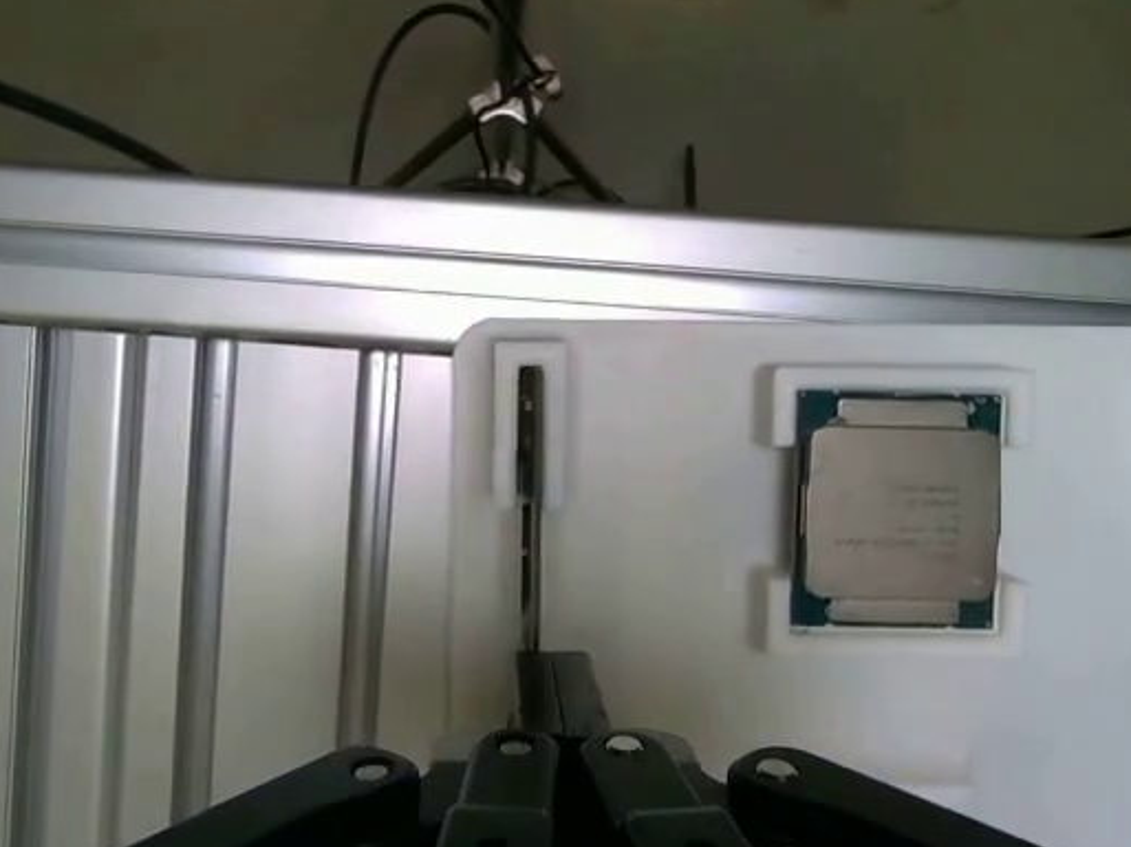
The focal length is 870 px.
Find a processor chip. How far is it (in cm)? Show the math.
Position in the image: (898, 470)
Edge pixels: (893, 625), (901, 396)
Size in the image = sqrt((901 - 893)^2 + (625 - 396)^2) = 229 px
Real size ≈ 5.1 cm
Distance = focal length * real size / size in the image = 870 * 5.1 / 229 = 19.4 cm
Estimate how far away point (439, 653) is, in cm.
21.0
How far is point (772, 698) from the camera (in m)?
0.201
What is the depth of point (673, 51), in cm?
106.9
